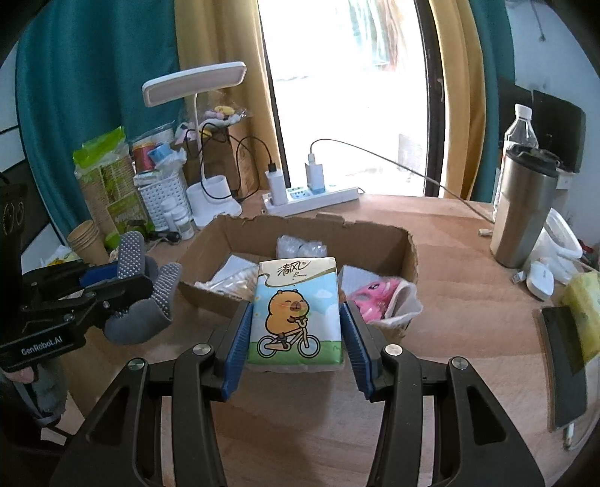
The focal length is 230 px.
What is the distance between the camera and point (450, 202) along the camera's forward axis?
39.1 cm

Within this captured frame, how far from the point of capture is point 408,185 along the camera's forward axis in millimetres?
1852

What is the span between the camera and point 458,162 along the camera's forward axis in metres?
0.72

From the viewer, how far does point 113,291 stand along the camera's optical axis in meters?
0.12

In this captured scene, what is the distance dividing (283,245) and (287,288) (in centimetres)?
16.0

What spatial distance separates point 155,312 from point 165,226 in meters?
0.40

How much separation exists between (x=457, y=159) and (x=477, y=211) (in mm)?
532

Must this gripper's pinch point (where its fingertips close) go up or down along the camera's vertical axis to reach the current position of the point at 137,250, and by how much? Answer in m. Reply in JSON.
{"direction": "up", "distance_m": 0.032}

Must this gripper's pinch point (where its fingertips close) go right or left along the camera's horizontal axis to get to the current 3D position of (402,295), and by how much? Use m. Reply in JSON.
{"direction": "right", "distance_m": 0.079}

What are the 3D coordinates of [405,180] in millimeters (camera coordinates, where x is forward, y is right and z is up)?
(1941, 1023, 604)

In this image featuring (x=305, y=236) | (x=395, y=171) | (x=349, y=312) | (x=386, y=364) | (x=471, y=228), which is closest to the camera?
(x=386, y=364)

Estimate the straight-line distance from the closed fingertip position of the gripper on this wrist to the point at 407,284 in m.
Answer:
0.08

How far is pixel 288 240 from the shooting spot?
11.05 inches

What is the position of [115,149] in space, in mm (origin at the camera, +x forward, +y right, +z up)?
(346, -382, 203)

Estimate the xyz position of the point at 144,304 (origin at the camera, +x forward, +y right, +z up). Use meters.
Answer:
(0.123, -0.098, -0.039)

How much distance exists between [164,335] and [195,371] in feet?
0.79

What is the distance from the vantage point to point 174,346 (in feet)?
0.77

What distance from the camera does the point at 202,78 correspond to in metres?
0.24

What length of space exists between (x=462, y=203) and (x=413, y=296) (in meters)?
0.38

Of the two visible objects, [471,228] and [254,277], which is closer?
[254,277]

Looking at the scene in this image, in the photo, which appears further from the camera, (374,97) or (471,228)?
(374,97)

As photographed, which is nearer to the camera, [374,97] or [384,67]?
[384,67]

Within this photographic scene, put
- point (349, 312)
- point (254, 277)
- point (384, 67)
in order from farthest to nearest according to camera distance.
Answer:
point (384, 67), point (254, 277), point (349, 312)

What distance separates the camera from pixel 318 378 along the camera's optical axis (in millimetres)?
189

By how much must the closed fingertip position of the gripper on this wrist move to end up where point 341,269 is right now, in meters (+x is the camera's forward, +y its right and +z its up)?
(0.144, 0.053, 0.008)

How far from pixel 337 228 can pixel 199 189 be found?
33.8 cm

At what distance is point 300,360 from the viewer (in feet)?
0.31
